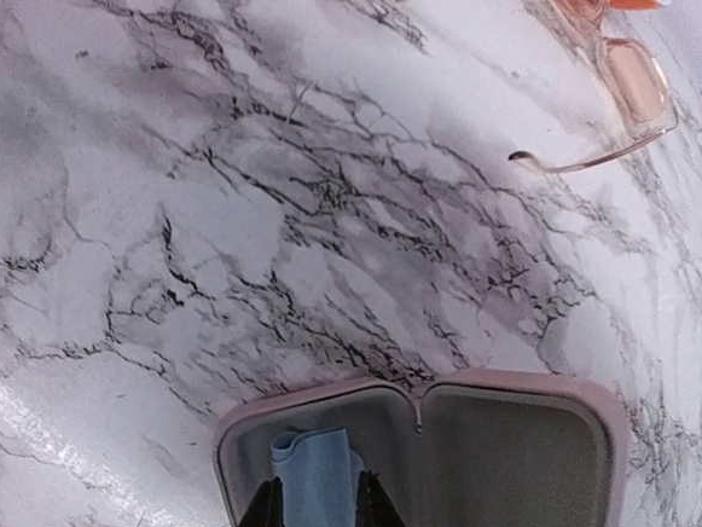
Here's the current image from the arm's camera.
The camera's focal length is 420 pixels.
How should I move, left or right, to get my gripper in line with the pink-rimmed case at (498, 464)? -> right
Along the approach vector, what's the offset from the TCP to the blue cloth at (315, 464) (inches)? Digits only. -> 1.2
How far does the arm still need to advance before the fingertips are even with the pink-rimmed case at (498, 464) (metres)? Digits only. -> 0.012
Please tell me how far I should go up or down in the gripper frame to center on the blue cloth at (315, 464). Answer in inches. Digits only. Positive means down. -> 0.9
